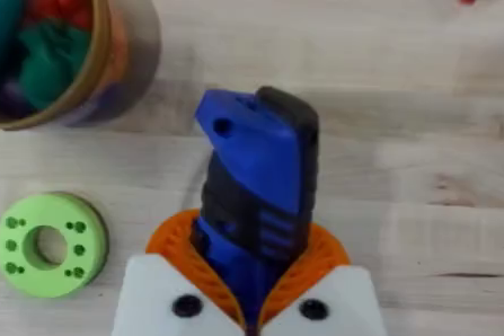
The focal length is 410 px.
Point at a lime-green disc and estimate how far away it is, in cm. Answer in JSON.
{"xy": [56, 210], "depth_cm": 33.7}
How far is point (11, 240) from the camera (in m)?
0.34
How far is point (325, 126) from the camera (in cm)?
34.6
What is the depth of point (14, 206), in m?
0.34
